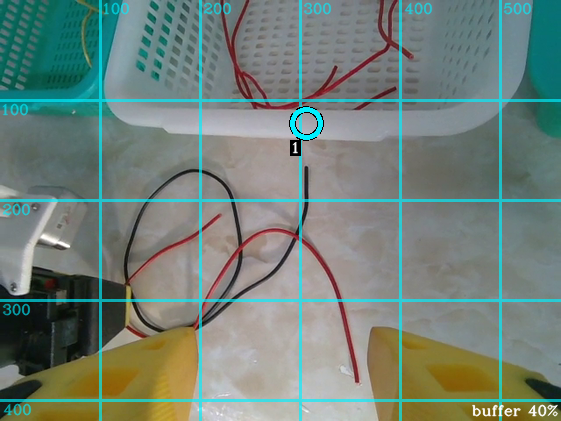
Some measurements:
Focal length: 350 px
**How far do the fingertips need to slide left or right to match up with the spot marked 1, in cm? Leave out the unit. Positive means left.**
-1.5

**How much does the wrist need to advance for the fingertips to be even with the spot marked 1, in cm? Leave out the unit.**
12.8

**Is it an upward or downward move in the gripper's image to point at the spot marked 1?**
up

